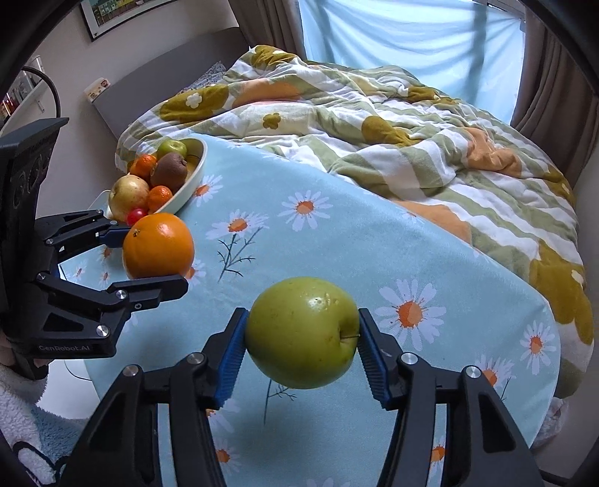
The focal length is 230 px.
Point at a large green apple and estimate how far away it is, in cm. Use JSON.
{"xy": [302, 328], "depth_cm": 8.7}
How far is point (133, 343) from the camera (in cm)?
19.2
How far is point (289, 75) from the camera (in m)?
0.66
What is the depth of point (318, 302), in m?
0.09
